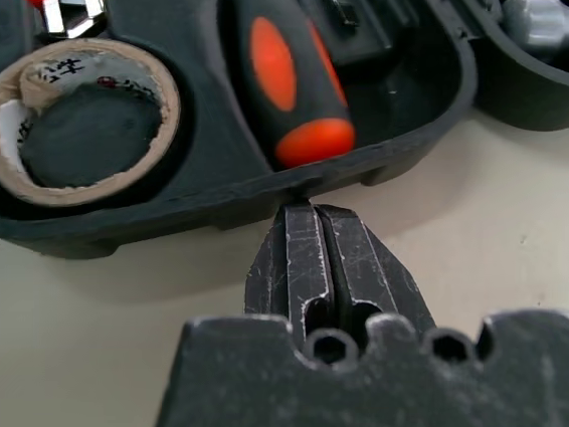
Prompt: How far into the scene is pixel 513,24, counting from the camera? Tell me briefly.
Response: 12.5 cm or so.

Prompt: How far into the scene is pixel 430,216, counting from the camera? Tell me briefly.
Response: 11.9 cm or so.

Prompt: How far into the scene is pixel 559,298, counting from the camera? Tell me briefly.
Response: 11.1 cm or so.

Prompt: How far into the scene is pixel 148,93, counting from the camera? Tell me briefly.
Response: 11.3 cm or so.

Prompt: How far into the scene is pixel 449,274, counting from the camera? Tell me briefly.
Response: 11.2 cm or so.

